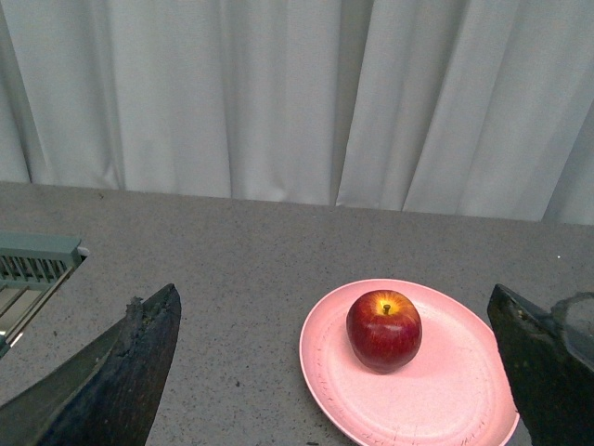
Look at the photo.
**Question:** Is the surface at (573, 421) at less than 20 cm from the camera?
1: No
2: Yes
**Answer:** 2

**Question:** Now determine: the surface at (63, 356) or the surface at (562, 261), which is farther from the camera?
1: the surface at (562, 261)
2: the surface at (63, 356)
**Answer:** 1

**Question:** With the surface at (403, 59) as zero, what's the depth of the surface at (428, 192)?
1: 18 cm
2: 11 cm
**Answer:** 2

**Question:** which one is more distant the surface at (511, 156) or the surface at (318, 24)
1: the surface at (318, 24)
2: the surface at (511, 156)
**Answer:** 2

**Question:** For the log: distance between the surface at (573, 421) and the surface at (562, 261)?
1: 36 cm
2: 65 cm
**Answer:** 2

